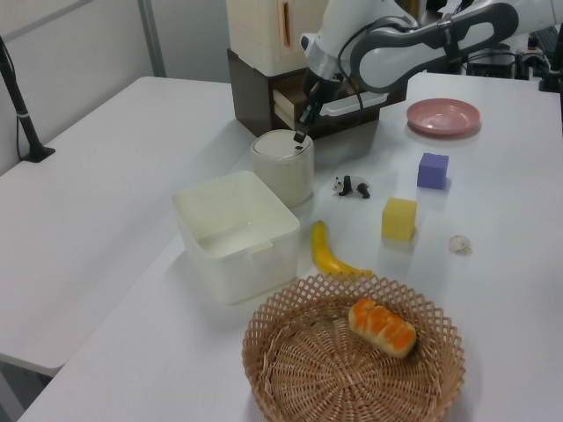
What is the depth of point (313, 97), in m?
1.038
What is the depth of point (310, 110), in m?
1.057
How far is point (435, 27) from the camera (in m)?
0.824
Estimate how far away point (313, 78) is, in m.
1.017
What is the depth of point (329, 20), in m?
0.937
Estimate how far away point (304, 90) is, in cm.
104.6
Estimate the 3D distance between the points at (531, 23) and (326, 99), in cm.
37.7
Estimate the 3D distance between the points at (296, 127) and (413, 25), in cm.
29.9
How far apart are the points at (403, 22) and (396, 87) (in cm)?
11.8
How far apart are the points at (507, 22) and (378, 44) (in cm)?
18.9
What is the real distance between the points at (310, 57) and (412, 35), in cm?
22.1
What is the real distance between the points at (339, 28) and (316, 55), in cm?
7.3
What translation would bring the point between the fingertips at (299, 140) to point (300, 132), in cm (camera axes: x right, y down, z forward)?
0.1, -1.3, -2.8
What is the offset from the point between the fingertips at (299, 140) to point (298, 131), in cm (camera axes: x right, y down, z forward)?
-0.3, -1.5, -3.0
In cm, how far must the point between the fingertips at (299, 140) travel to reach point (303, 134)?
3.4
